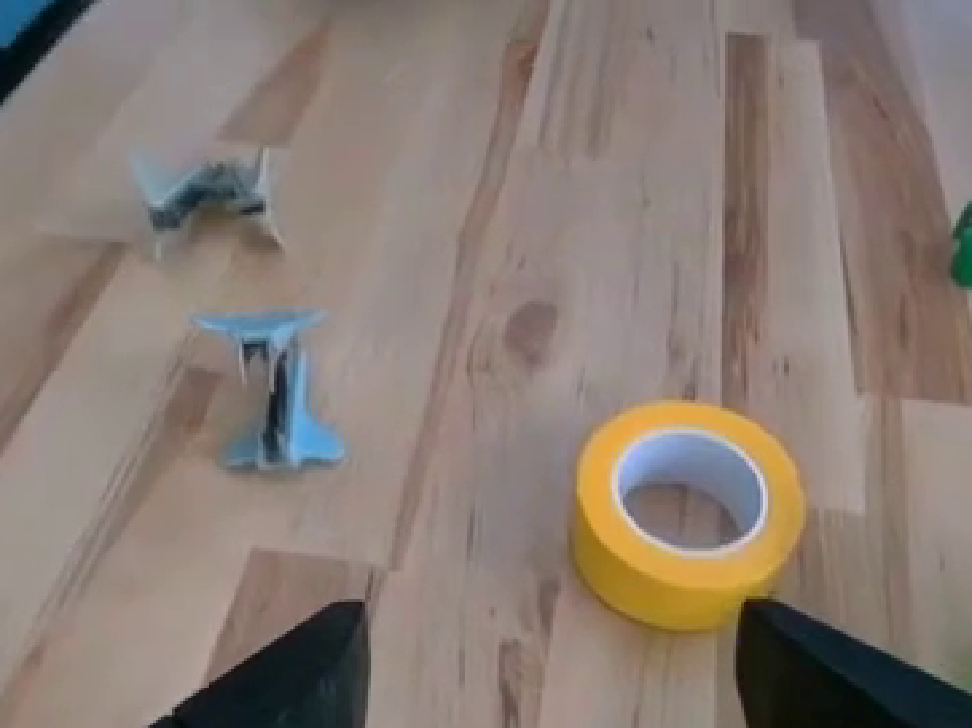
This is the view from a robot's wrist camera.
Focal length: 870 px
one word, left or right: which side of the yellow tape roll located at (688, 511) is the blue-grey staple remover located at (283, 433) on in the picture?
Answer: left
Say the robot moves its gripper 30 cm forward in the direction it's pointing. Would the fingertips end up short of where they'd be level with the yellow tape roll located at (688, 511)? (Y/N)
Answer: N.
